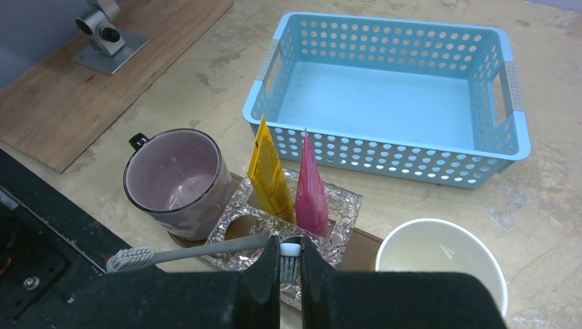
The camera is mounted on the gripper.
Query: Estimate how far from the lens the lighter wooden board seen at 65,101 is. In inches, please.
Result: 18.5
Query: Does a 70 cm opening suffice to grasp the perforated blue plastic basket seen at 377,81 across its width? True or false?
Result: true
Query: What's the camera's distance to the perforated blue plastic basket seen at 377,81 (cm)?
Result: 45.7
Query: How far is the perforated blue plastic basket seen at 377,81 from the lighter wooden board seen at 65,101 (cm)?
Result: 49.4
